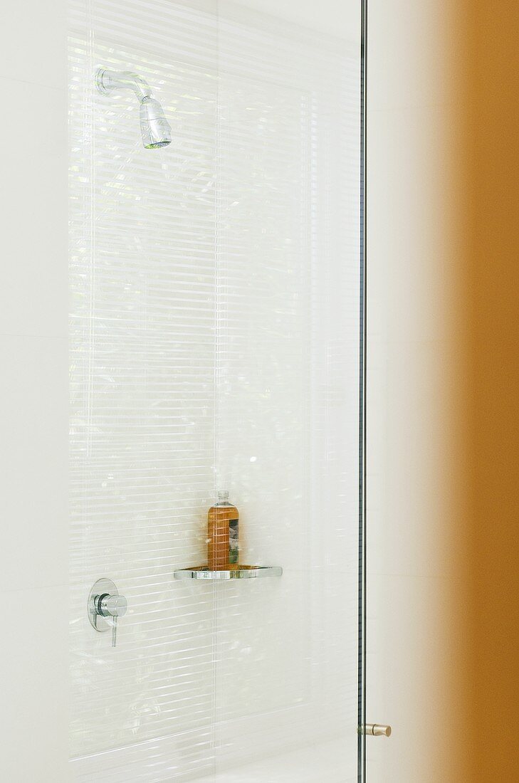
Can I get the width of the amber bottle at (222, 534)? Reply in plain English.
The amber bottle at (222, 534) has a width of 0.07m.
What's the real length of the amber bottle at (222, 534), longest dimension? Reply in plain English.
The longest visible dimension of the amber bottle at (222, 534) is 0.18m.
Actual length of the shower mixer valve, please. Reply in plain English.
The longest side of the shower mixer valve is approximately 0.16m.
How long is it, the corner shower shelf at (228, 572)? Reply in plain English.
In real life, the corner shower shelf at (228, 572) is about 0.24m long.
